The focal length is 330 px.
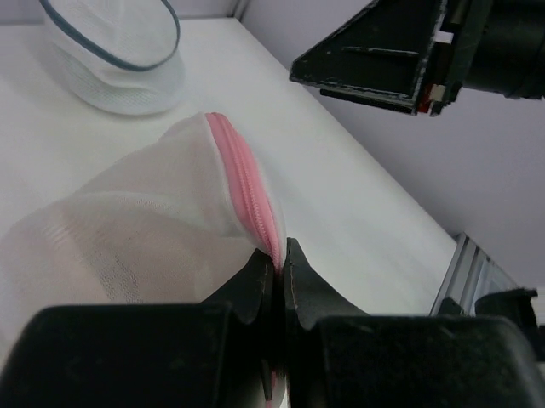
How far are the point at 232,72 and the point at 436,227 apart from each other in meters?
0.513

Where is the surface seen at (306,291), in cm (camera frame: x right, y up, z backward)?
(0.8, -2.3, -8.6)

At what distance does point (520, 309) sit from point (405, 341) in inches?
18.22

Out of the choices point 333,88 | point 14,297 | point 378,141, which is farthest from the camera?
point 378,141

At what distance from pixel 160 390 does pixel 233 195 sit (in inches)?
3.50

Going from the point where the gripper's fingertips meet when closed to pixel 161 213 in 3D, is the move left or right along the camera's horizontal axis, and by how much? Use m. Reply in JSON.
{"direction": "left", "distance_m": 0.057}

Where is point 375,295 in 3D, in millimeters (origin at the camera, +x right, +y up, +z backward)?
(145, -134, -490)

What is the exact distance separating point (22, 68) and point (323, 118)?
507 mm

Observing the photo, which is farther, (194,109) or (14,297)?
(194,109)

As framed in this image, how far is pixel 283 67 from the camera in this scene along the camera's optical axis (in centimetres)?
74.2

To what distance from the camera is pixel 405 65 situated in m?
0.183

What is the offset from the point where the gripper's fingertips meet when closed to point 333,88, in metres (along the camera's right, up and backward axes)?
(0.034, 0.091, -0.057)

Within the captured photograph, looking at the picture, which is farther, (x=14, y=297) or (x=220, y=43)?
(x=220, y=43)

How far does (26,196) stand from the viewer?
334mm

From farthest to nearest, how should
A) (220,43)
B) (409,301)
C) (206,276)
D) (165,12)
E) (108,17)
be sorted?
(220,43), (409,301), (165,12), (108,17), (206,276)

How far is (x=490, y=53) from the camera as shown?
19.3 centimetres

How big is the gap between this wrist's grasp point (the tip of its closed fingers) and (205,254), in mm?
37

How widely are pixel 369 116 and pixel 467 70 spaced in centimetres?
55.5

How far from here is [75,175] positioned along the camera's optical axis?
1.219 ft

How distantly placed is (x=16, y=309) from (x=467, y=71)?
34.6 centimetres

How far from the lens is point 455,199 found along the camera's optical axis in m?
0.691

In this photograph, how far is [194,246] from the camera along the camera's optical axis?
161 mm

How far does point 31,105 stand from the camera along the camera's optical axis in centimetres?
39.4

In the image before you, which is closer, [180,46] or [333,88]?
[333,88]

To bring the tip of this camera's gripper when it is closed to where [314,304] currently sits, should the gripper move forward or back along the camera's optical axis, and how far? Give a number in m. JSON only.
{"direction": "back", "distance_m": 0.073}

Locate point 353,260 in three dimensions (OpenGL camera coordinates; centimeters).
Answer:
(11.8, -8.6, -51.0)

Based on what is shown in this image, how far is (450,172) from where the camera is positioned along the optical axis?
67.3 cm
